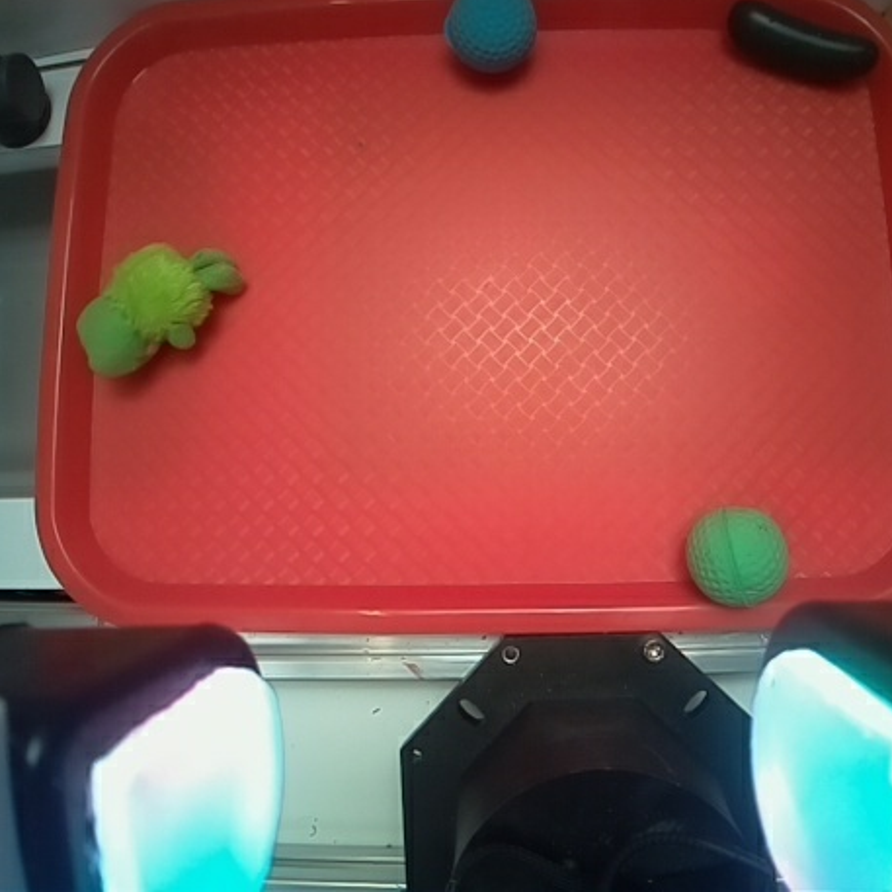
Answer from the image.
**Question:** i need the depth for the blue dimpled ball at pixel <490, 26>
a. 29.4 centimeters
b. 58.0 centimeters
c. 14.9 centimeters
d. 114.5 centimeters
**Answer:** a.

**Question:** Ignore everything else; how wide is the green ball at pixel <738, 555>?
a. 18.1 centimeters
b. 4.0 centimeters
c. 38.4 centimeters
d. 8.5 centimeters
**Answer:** b.

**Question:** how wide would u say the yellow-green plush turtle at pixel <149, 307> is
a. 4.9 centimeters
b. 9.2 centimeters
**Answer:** a.

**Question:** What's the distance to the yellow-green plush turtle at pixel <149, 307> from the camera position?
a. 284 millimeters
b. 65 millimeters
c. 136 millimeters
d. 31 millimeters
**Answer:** a.

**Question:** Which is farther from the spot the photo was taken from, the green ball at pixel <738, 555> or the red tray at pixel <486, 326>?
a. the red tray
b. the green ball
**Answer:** a.

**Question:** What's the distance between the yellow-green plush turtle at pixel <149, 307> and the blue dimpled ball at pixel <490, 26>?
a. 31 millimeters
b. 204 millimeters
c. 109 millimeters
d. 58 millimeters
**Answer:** b.

